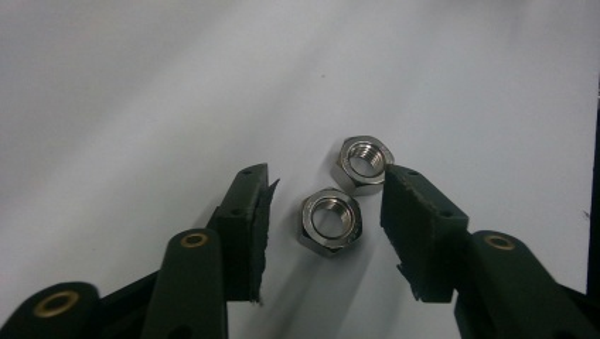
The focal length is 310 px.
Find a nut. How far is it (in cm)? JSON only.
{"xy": [330, 199], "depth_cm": 11.0}
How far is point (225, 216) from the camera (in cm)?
6.9
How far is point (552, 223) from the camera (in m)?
0.132
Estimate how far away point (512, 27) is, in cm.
18.6
